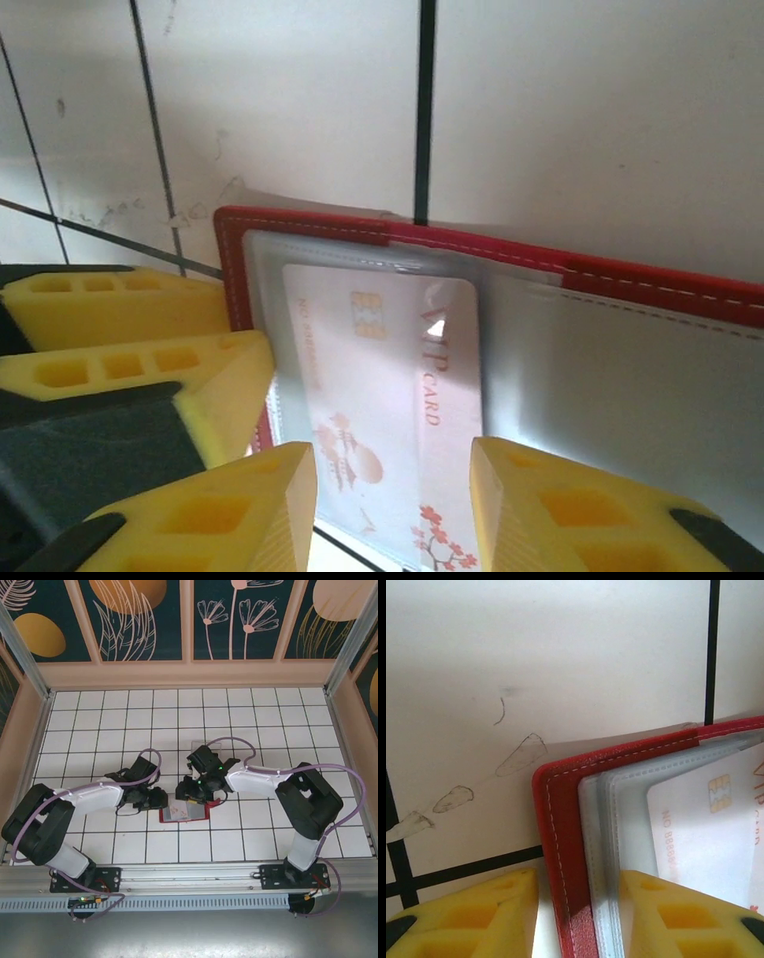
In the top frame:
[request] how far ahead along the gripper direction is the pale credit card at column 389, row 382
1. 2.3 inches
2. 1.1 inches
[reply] 2
